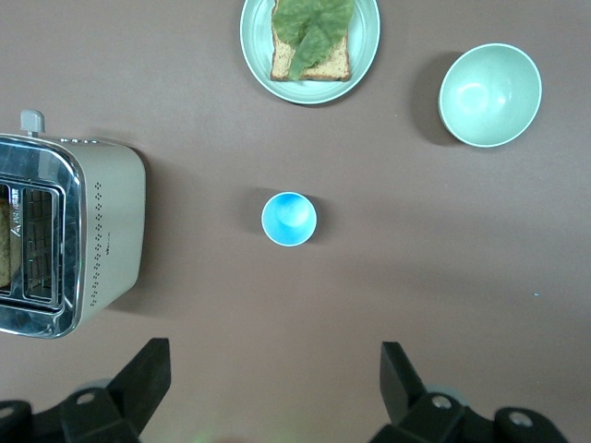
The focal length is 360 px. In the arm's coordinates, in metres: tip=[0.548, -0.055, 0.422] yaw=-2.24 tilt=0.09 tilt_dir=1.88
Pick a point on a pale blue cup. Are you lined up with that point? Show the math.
Pale blue cup: pixel (288, 219)
Going straight down, the gripper lands at: (305, 222)
Error right in the picture ≈ -0.027 m
Error up in the picture ≈ 0.005 m
Picture right, in the arm's axes = (cos(yaw), sin(yaw)) = (cos(-2.24), sin(-2.24)) = (-0.620, -0.784)
Picture up, in the arm's axes = (-sin(yaw), cos(yaw)) = (0.784, -0.620)
Move = error right · picture right + error up · picture up = -0.027 · (-0.620, -0.784) + 0.005 · (0.784, -0.620) = (0.021, 0.018) m
Goal = tip + move = (0.548, -0.055) + (0.021, 0.018) = (0.569, -0.037) m
Distance to move = √(0.021² + 0.018²) = 0.028 m
Lined up (within 0.02 m)? 0.028 ≥ 0.02, so no
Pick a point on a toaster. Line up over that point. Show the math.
Toaster: pixel (72, 193)
Going straight down, the gripper lands at: (305, 222)
Error right in the picture ≈ -0.262 m
Error up in the picture ≈ 0.063 m
Picture right, in the arm's axes = (cos(yaw), sin(yaw)) = (cos(-2.24), sin(-2.24)) = (-0.620, -0.784)
Picture up, in the arm's axes = (-sin(yaw), cos(yaw)) = (0.784, -0.620)
Move = error right · picture right + error up · picture up = -0.262 · (-0.620, -0.784) + 0.063 · (0.784, -0.620) = (0.212, 0.166) m
Goal = tip + move = (0.548, -0.055) + (0.212, 0.166) = (0.760, 0.111) m
Distance to move = √(0.212² + 0.166²) = 0.269 m
Already lined up (within 0.02 m)? 0.269 ≥ 0.02, so no
